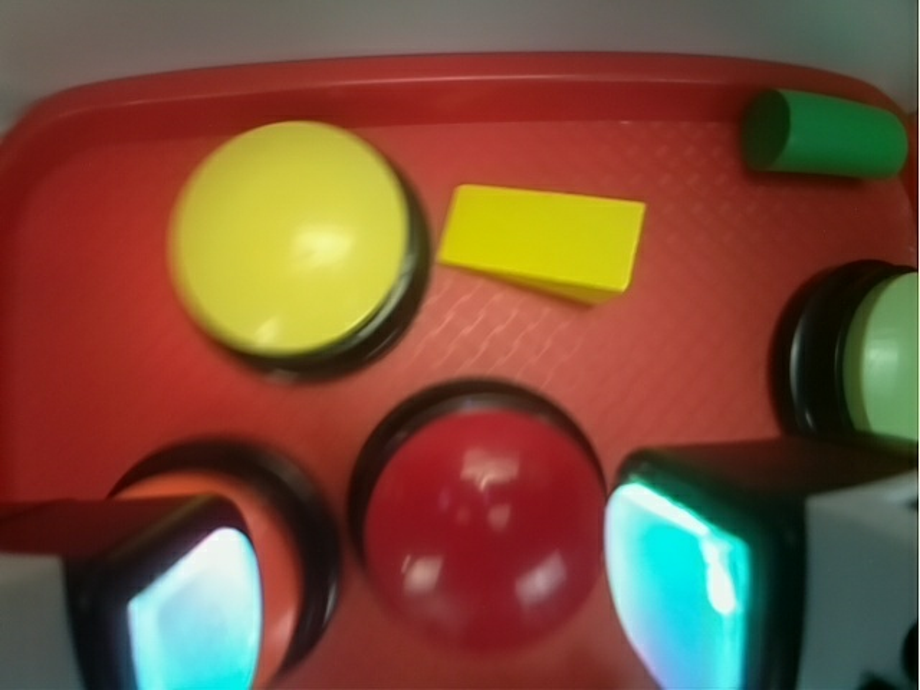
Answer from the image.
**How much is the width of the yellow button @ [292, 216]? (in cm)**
7.1

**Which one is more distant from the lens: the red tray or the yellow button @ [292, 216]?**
red tray

